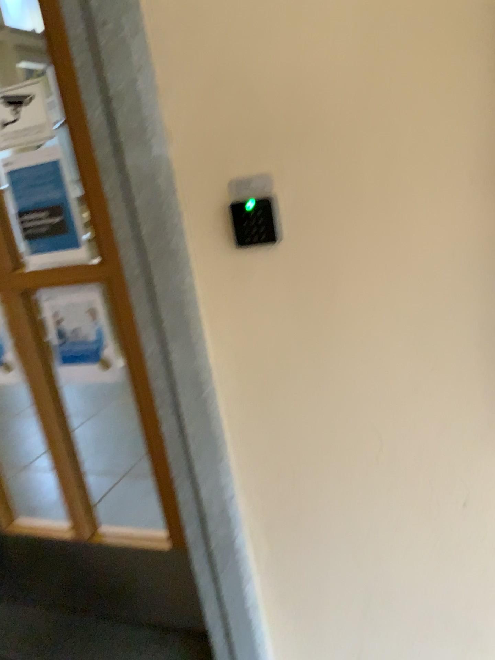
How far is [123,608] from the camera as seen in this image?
73.1 inches

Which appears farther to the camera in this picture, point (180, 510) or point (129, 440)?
point (129, 440)

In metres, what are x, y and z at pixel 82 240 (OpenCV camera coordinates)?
(-0.44, -0.22, 1.47)

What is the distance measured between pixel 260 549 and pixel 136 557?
26.0 inches

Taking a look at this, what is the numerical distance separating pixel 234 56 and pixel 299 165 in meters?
0.22

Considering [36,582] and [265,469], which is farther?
[36,582]

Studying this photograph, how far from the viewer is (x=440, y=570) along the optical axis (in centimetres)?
111

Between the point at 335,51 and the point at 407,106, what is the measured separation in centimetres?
15

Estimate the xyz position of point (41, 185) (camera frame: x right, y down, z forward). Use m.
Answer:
(-0.55, -0.37, 1.48)

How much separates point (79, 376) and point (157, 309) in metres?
0.64

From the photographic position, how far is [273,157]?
98cm

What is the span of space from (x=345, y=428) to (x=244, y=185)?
0.51 m

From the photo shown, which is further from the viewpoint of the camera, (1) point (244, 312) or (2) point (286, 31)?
(1) point (244, 312)

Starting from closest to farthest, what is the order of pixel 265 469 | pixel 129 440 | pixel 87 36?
1. pixel 87 36
2. pixel 265 469
3. pixel 129 440

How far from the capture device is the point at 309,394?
3.59 ft

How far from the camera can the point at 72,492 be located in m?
1.74

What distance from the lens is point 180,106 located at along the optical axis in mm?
1009

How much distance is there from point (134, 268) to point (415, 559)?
32.2 inches

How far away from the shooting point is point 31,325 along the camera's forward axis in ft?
5.46

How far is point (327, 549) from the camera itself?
119 cm

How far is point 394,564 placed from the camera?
3.74ft

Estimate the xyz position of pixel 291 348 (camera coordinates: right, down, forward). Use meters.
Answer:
(0.09, 0.05, 1.08)

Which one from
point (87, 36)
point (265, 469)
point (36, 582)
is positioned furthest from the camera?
point (36, 582)
